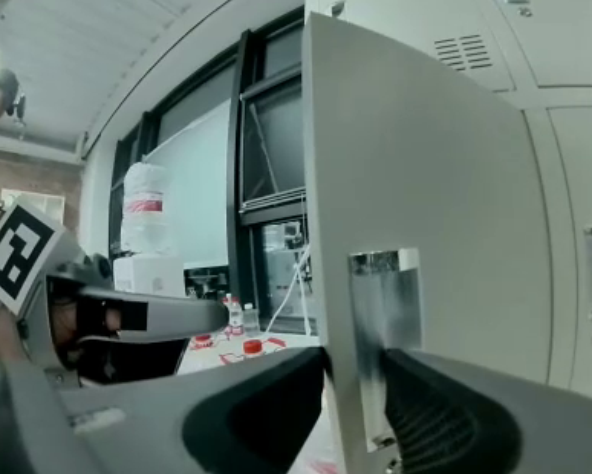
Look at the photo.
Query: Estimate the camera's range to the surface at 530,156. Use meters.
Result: 0.155 m
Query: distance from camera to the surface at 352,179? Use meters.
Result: 0.117 m
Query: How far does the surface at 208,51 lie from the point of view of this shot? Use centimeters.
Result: 173.5 cm
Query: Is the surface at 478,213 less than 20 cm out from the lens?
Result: Yes
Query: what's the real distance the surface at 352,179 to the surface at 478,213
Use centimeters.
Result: 9.3 cm
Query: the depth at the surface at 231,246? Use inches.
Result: 55.3 in
